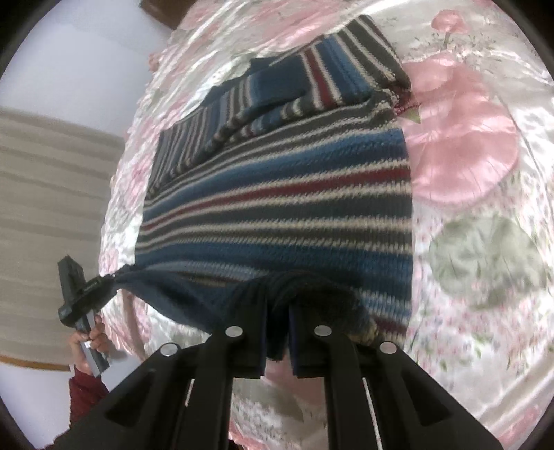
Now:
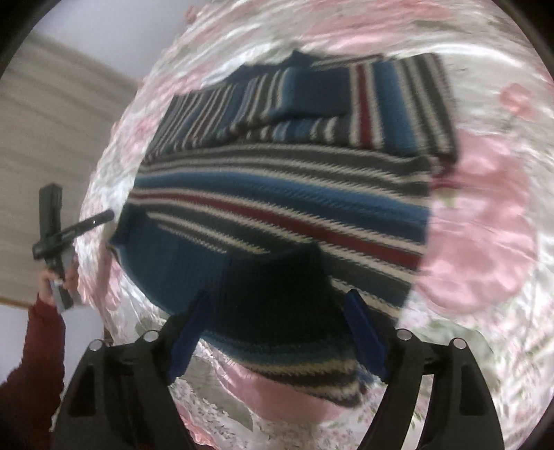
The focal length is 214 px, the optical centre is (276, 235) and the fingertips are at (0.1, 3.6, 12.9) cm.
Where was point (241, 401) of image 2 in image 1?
[284, 389]
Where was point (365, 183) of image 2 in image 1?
[338, 132]
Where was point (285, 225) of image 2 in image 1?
[281, 193]
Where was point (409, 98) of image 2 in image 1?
[352, 56]
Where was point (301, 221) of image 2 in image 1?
[294, 184]
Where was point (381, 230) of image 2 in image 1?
[363, 161]
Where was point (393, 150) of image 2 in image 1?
[352, 99]
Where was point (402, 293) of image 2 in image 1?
[402, 204]
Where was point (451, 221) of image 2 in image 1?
[424, 131]
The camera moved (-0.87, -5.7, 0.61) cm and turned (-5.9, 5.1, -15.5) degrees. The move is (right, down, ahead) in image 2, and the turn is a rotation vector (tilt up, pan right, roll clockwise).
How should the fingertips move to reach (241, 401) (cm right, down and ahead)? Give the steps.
In image 1: (284, 389)
Lens distortion: too large to triangulate
Depth ≈ 18.7 cm
Right of the camera ≈ -4.1 cm
Down from the camera ≈ 18.9 cm
From the fingertips = (right, down, depth) − fingertips = (-4.1, 18.9, 18.7) − (0.1, 3.6, 12.9) = (-4.2, 15.3, 5.8) cm
Between the fingers? no
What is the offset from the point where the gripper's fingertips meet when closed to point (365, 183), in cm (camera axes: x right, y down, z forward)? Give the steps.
In image 1: (338, 132)
Lens distortion: too large to triangulate
Depth ≈ 18.0 cm
Right of the camera ≈ 8.1 cm
Down from the camera ≈ -4.8 cm
From the fingertips = (right, down, depth) − fingertips = (8.1, -4.8, 18.0) − (0.1, 3.6, 12.9) = (8.0, -8.4, 5.1) cm
Between the fingers? no
